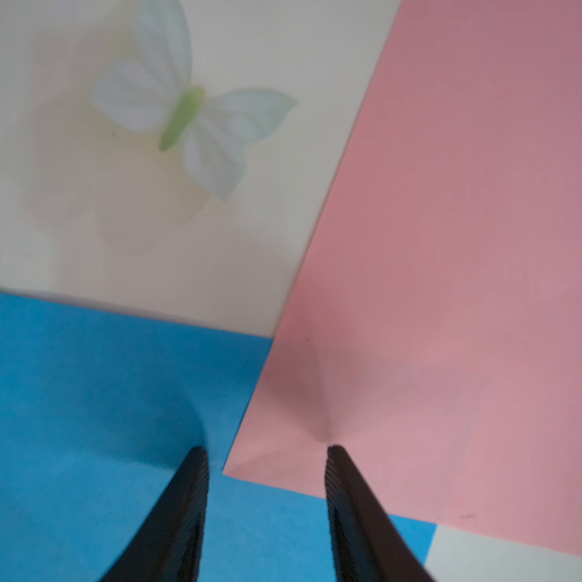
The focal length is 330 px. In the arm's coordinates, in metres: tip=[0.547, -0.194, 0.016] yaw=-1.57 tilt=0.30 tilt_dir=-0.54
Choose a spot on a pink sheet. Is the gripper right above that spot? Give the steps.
Pink sheet: at (511, 338)
Spot straight below the gripper: (268, 446)
Error right in the image ≈ 0.082 m
Error up in the image ≈ 0.030 m
Image right, in the arm's axes = (cos(yaw), sin(yaw)) = (cos(-1.57), sin(-1.57)) = (0.001, -1.000)
Image up, in the arm's axes = (-sin(yaw), cos(yaw)) = (1.000, 0.001)
Move = error right * image right + error up * image up = 0.082 * (0.001, -1.000) + 0.030 * (1.000, 0.001) = (0.030, -0.082) m
Goal = tip + move = (0.547, -0.194) + (0.030, -0.082) = (0.577, -0.276) m
Length of the move = sqrt(0.030^2 + (-0.082)^2) = 0.087 m
Lined up (within 0.02 m)? 0.087 >= 0.02, so no
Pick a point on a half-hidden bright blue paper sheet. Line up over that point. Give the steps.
Half-hidden bright blue paper sheet: at (10, 419)
Spot straight below the gripper: (268, 446)
Error right in the image ≈ -0.071 m
Error up in the image ≈ 0.017 m
Image right, in the arm's axes = (cos(yaw), sin(yaw)) = (cos(-1.57), sin(-1.57)) = (0.001, -1.000)
Image up, in the arm's axes = (-sin(yaw), cos(yaw)) = (1.000, 0.001)
Move = error right * image right + error up * image up = -0.071 * (0.001, -1.000) + 0.017 * (1.000, 0.001) = (0.017, 0.071) m
Goal = tip + move = (0.547, -0.194) + (0.017, 0.071) = (0.564, -0.123) m
Length of the move = sqrt(0.017^2 + 0.071^2) = 0.073 m
Lined up to begin with (within 0.02 m)? 0.073 >= 0.02, so no
